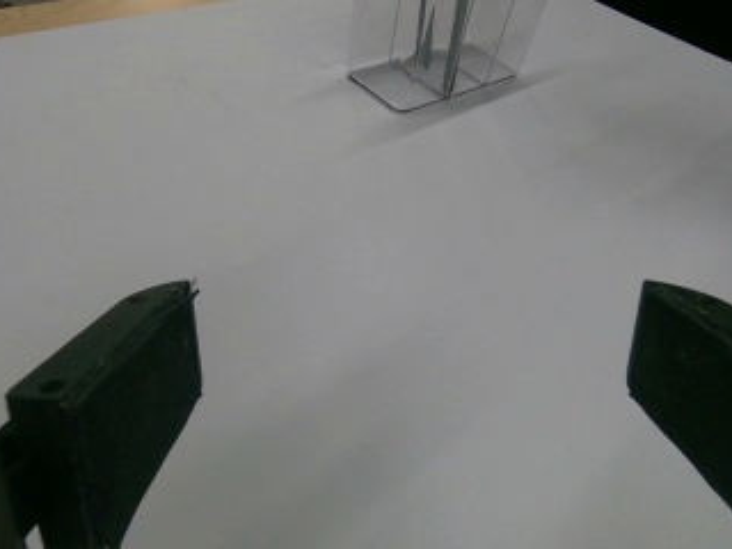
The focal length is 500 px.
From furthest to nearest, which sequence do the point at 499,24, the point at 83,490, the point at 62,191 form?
the point at 499,24, the point at 62,191, the point at 83,490

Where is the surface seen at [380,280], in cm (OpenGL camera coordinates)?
(0.7, -0.3, -22.4)

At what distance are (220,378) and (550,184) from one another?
0.22 m

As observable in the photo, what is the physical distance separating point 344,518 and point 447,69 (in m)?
0.27

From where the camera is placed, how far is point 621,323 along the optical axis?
227 mm

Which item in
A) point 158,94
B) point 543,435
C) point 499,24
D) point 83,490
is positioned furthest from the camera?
point 499,24

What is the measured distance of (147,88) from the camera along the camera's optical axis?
29.9cm

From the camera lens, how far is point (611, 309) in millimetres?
231

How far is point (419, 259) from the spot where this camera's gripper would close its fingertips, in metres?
0.12

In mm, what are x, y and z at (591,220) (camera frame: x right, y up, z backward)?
(124, 30, -274)

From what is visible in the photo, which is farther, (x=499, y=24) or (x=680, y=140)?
(x=680, y=140)

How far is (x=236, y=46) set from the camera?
1.145ft

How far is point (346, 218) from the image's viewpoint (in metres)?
0.25

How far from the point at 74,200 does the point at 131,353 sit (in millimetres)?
192

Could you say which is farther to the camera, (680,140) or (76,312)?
(680,140)

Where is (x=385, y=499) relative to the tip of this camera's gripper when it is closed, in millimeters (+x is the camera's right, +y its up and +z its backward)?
(-3, -67, -48)

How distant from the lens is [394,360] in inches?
7.76

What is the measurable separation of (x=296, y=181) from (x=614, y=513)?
20.0cm

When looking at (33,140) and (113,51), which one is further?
(113,51)

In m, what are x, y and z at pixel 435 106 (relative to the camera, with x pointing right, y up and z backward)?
(0.047, 0.113, -0.331)

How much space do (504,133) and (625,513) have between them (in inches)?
9.08

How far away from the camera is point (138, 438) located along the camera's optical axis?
0.08m

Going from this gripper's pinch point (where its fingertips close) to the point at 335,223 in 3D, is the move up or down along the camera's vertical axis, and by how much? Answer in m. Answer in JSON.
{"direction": "up", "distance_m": 0.032}

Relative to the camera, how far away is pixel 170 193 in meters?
0.24

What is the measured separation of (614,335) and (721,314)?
155 mm

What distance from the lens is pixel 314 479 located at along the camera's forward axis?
0.16 m

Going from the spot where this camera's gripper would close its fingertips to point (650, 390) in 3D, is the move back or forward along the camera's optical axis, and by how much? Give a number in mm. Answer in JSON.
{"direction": "back", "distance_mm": 23}
